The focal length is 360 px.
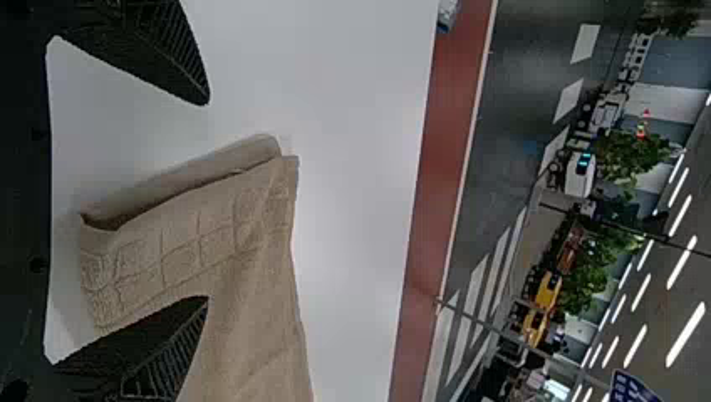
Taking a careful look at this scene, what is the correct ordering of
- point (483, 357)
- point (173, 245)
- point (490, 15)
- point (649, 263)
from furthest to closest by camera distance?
point (649, 263)
point (483, 357)
point (490, 15)
point (173, 245)

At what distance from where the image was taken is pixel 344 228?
43.5cm

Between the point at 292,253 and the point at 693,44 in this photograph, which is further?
the point at 693,44

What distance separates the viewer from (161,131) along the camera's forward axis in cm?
23.7

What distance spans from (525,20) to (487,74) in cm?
87.2

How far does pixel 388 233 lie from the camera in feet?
1.727

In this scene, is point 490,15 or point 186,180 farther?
point 490,15

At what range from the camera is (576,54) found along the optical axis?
577.7 centimetres

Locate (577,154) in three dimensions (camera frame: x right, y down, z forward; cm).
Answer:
(414.8, -83.5, 674.0)

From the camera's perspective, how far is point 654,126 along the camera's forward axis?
12.737 m

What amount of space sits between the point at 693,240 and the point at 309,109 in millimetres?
9687

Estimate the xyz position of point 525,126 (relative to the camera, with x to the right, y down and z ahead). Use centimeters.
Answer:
(214.2, -92.3, 455.8)

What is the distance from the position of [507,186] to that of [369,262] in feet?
15.368

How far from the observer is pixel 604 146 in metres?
8.096

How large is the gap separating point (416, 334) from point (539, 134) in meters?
3.690

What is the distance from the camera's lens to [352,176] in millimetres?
414

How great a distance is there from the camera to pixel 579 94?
7486 millimetres

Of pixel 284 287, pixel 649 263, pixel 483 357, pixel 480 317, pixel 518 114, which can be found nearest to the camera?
pixel 284 287

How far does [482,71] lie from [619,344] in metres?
11.045

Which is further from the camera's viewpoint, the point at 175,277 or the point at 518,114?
the point at 518,114

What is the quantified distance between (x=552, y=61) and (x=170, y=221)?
545.7cm

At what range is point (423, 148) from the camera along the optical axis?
2.400m

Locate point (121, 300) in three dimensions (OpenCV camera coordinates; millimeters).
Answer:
(-157, 68, 241)
